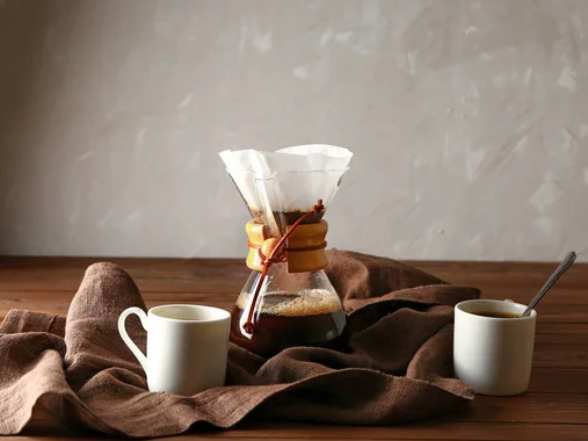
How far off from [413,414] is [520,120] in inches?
49.3

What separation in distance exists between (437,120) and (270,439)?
4.20 feet

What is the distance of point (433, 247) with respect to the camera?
2057 mm

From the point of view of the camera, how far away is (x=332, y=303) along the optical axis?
1.05 m

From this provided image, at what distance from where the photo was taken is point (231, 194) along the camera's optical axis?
2016mm

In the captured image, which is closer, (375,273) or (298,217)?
(298,217)

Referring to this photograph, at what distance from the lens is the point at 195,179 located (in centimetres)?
201

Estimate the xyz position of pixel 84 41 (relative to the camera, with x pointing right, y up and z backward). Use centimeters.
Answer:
(-45, 38, -195)

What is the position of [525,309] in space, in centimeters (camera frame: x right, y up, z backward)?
(26, -10, -102)

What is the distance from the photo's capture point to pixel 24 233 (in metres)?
2.01

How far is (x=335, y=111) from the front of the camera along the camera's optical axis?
199 centimetres

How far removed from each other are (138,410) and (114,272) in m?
0.33

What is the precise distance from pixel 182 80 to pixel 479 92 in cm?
65

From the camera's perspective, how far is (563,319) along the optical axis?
139cm

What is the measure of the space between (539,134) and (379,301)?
0.97 meters

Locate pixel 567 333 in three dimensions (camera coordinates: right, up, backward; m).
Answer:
(0.39, -0.16, -1.30)

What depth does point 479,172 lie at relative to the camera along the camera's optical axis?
2.03m

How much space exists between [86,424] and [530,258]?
1.43 metres

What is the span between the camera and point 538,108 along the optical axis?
2.01 meters

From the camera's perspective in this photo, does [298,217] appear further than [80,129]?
No

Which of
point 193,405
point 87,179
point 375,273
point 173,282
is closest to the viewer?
point 193,405

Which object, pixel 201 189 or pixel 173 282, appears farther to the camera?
pixel 201 189

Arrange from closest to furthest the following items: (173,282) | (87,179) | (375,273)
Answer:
(375,273), (173,282), (87,179)
